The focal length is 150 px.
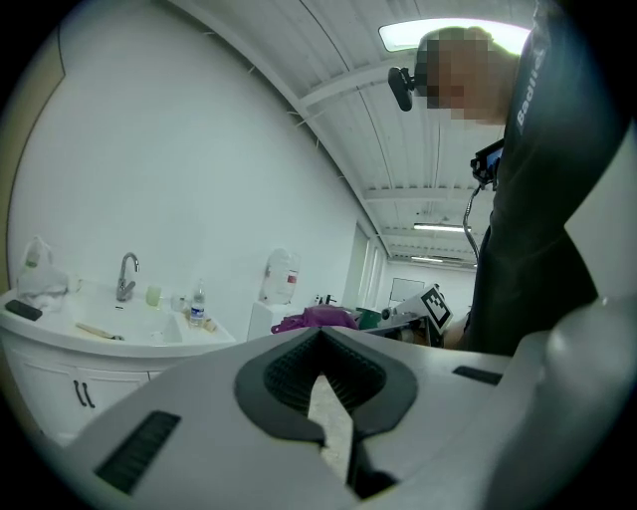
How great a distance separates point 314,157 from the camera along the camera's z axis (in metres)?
1.75

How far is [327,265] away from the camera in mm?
2174

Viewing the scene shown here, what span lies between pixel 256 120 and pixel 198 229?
1.08 meters

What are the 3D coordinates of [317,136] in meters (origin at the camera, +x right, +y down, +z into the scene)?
(-0.034, -1.634, 1.769)

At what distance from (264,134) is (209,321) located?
4.964ft

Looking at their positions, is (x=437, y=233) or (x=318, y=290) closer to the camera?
(x=318, y=290)

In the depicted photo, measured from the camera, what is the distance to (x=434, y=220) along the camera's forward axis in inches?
123.31

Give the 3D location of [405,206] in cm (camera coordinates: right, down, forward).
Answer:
(191.7, -107.1, 299.5)

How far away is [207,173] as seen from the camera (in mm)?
787

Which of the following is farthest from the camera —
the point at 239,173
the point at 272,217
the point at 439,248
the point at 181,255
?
the point at 439,248

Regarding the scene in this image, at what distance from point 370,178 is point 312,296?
2.34m

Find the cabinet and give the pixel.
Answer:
(60,358)

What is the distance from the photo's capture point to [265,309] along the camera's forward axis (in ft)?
3.54

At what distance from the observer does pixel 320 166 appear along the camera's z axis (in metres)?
1.89

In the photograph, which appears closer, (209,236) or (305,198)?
(209,236)

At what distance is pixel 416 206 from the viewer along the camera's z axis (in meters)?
2.87

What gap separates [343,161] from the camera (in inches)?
81.94

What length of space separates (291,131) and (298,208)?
88.5 cm
